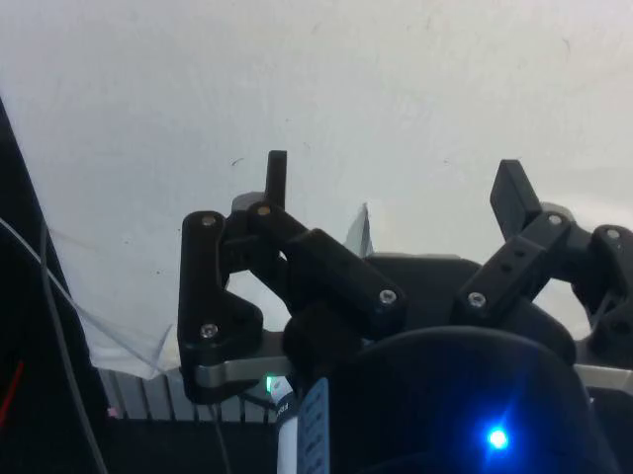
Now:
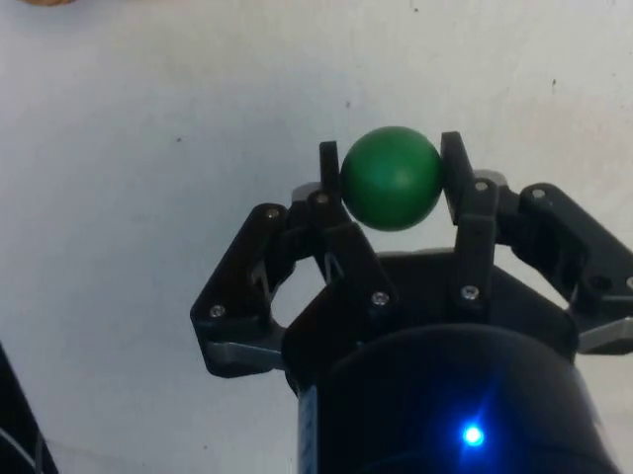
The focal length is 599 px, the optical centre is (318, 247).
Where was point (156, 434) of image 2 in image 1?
[140, 214]
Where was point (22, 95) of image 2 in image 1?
out of view
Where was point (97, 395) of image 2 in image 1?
[91, 177]
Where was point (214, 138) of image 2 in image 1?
out of view
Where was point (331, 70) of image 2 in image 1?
out of view
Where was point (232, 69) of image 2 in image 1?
out of view
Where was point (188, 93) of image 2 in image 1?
out of view
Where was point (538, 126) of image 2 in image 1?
out of view
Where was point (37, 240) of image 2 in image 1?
[46, 30]
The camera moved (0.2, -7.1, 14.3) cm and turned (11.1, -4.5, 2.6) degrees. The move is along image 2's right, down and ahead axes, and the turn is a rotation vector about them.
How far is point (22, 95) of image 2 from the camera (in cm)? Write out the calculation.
In image 1: out of view, so can't triangulate
Depth ≈ 38.8 cm
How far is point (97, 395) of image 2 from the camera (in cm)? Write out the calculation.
In image 1: (91, 177)
Lens distortion: small
Without the rotation = (91, 177) rotated by (-11.1, 4.5, -2.6) degrees = (144, 303)
Parallax in y = 303 - 395 = -92 px
Pixels from centre = 303 - 247 = 56 px
Depth = (focal length · move down - pixels from centre · move ahead) / parallax = (599 · (-7.1) - 56 · 14.3) / (-92) = (-4252.9 - 800.8) / (-92) = -5053.7 / (-92) = 54.9 cm
